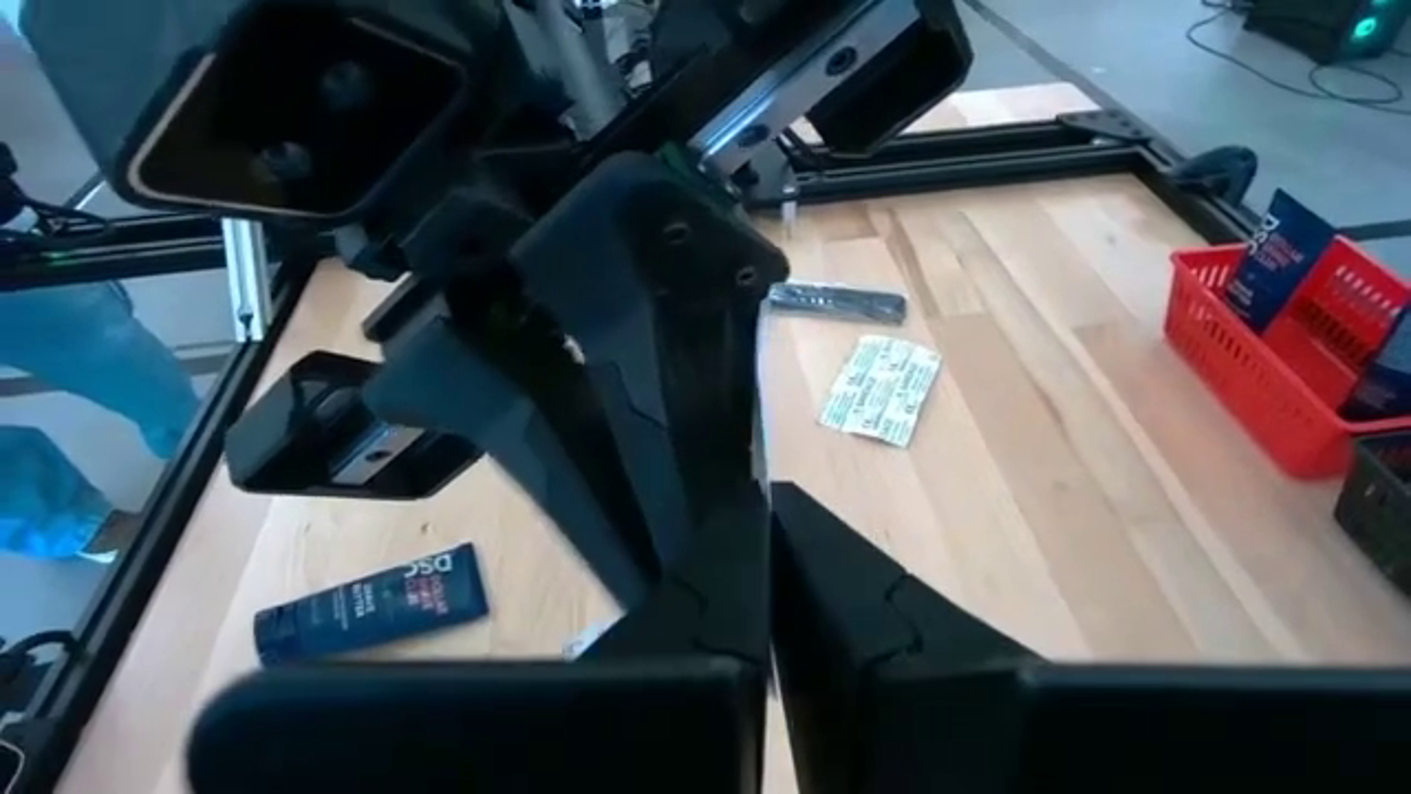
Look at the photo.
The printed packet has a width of 0.06m.
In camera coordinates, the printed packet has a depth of 0.45m.
